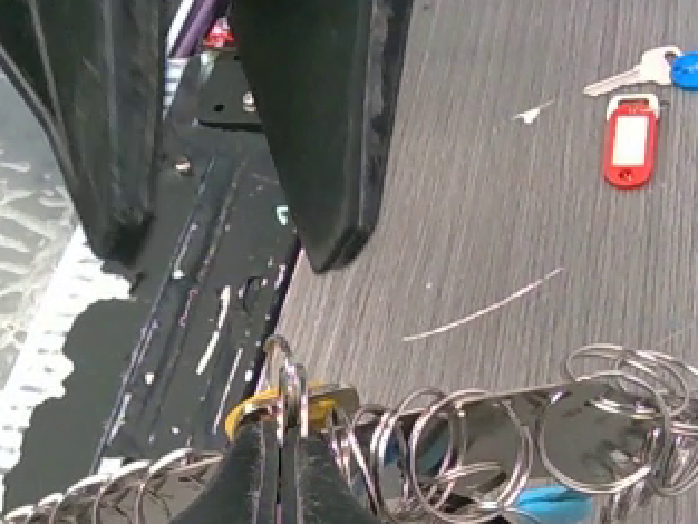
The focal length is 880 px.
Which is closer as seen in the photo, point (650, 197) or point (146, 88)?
point (146, 88)

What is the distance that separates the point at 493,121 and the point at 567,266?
0.321 ft

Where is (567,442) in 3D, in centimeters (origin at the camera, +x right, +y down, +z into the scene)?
(3.8, 3.1, 15.1)

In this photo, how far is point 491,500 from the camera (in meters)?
0.146

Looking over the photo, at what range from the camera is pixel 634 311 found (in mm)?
391

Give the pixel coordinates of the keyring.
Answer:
(291, 382)

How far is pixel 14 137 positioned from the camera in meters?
0.531

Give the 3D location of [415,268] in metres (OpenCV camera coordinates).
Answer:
(0.032, 0.004, 0.426)

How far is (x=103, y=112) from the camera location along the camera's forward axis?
0.391 ft

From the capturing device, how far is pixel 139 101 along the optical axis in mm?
117

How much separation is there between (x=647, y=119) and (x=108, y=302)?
283mm

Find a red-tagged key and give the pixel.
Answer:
(625, 146)

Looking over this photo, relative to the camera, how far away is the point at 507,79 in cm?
48.4

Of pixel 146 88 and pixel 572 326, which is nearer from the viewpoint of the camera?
pixel 146 88

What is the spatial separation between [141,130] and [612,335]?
309 millimetres

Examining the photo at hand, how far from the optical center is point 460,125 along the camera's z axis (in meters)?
0.471

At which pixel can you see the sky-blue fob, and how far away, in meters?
(558, 509), 0.154 meters

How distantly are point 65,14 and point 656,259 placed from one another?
326mm

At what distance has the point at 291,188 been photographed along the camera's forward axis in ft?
0.498

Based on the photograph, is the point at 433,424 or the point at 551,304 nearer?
the point at 433,424
